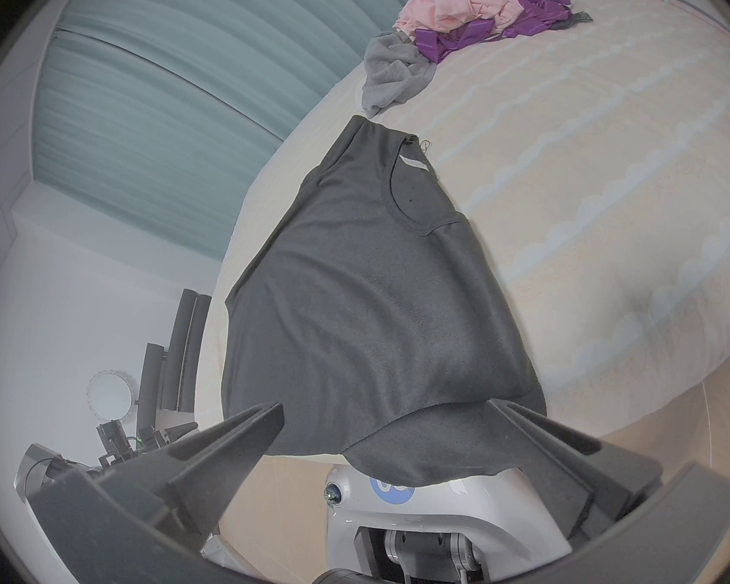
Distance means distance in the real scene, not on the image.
Measured point to point, the point at x=232, y=402 and the point at x=519, y=133 are 24 inches apart.
Weighing the point at x=389, y=158 against the point at x=507, y=420 for camera distance, the nearer is the point at x=507, y=420.
Looking through the camera, the point at x=493, y=233 is about 6 inches away.
Comparing the point at x=519, y=133 with the point at x=232, y=402, the nearer to the camera is the point at x=519, y=133.
